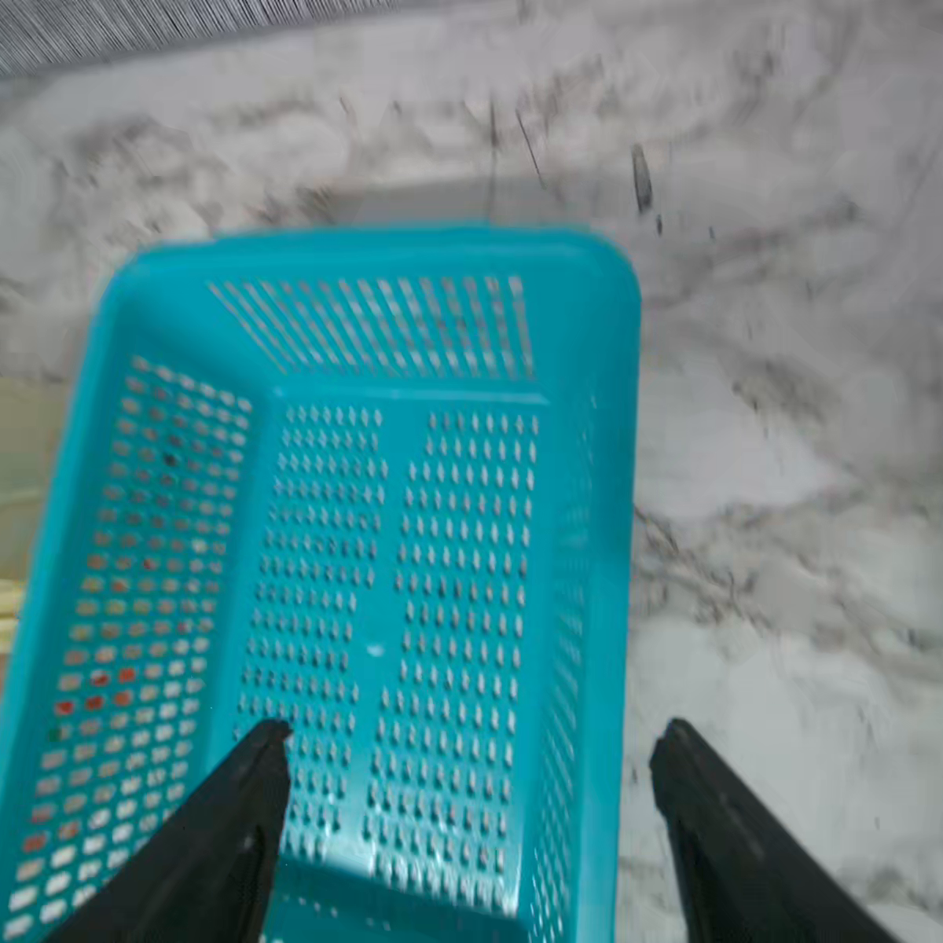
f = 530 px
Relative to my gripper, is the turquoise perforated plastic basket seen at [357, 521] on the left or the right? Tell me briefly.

Pretty sure it's left.

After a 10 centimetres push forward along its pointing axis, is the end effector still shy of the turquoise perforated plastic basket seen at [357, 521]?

Yes

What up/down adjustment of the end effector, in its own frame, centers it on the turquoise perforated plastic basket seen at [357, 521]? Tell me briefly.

Move 8.8 centimetres down.

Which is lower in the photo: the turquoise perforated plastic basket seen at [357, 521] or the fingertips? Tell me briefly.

In the photo, the fingertips appear lower than the turquoise perforated plastic basket seen at [357, 521].

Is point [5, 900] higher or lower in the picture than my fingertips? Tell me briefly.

Point [5, 900] is lower in the picture.

